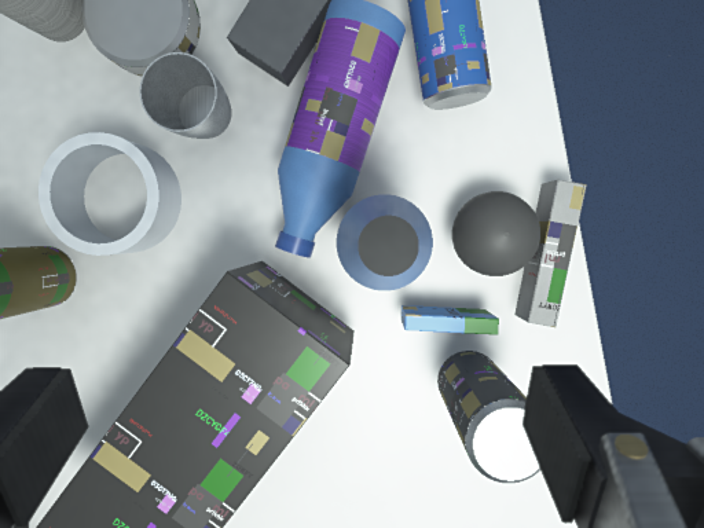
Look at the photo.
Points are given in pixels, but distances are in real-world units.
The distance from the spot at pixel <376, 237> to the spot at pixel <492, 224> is 15.0 cm.
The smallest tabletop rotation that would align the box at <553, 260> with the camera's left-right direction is 80 degrees.
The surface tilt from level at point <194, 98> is 1 degree.
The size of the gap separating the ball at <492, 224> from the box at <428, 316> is 3.1 cm.
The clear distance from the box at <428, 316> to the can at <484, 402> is 2.3 cm.
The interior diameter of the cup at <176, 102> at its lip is 5.4 cm.
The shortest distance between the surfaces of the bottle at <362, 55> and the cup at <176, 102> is 5.2 cm.
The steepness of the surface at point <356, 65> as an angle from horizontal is 12 degrees.
